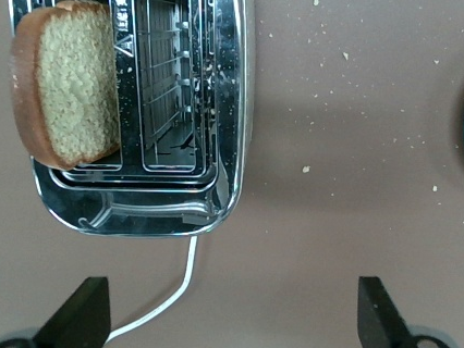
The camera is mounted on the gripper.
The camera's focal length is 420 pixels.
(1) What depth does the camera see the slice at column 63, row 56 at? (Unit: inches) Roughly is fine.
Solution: about 10 in
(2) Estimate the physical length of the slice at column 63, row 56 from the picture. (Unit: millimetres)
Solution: about 101 mm
